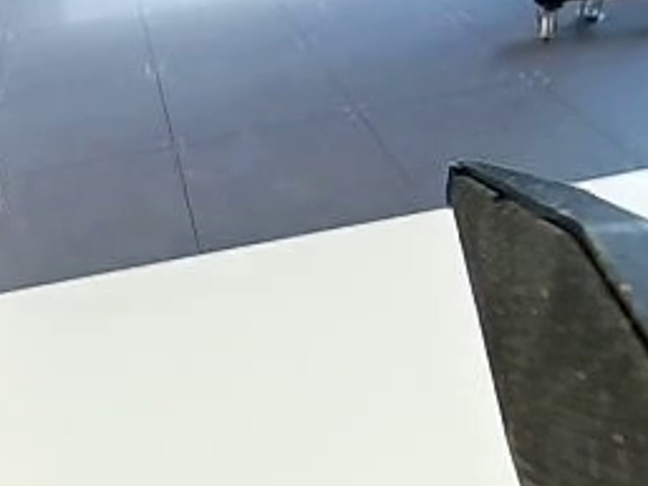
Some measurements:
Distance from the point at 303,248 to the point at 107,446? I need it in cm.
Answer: 14.3 cm
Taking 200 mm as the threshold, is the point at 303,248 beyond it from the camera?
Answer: Yes
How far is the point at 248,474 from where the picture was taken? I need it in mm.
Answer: 304 mm
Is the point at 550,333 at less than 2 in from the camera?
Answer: No
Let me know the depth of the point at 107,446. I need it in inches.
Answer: 12.2 in
